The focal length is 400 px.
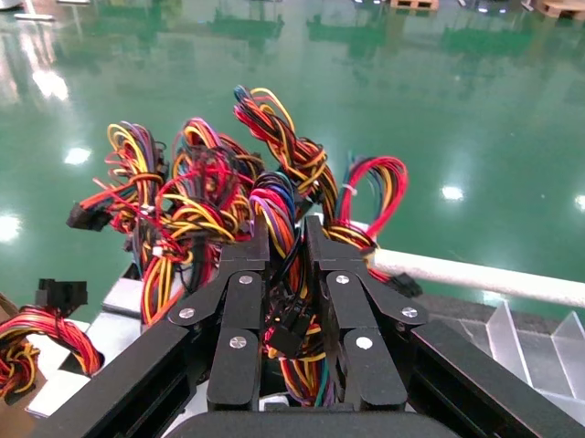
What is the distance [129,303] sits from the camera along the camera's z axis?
0.977 ft

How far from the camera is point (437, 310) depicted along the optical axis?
0.51 m

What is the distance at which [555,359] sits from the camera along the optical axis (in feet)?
1.53

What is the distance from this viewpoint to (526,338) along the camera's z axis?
1.578ft

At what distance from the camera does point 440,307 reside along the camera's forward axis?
50.8cm

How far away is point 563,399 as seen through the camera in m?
0.38

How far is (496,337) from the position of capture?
46.4cm
